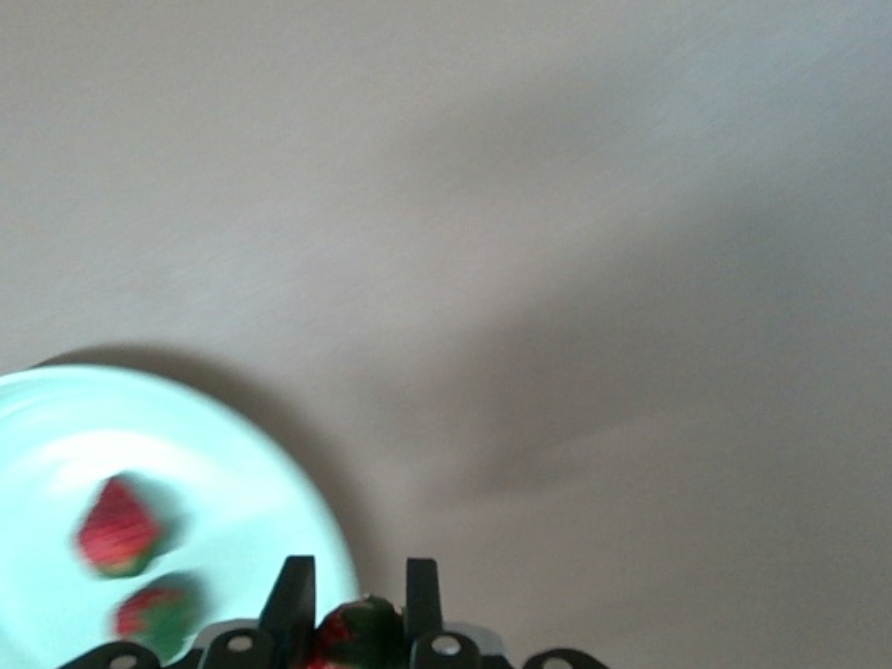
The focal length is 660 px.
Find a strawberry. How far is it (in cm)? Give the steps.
Pixel: (118, 535)
Edge pixels: (100, 571), (139, 500)
Size in the image = sqrt((139 - 100)^2 + (571 - 500)^2) = 81 px
Actual size ≈ 2.9 cm
Distance from the camera = focal length * actual size / size in the image = 660 * 2.9 / 81 = 23.6 cm
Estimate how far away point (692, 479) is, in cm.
25.6
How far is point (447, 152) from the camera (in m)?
0.236
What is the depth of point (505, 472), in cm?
25.9
